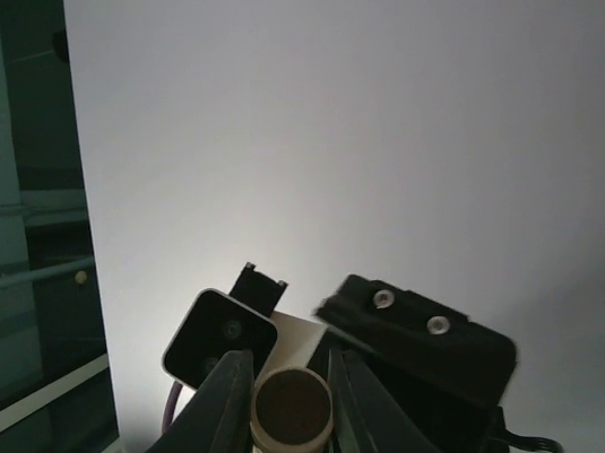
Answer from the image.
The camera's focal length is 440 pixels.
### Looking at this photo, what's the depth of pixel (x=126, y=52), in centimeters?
approx. 76.9 cm

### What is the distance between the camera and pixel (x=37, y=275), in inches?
approx. 85.2 in

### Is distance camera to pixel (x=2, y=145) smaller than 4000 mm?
yes

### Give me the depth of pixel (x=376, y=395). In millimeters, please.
approx. 70 mm

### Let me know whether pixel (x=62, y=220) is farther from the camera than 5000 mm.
no

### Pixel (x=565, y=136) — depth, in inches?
approx. 24.3 in

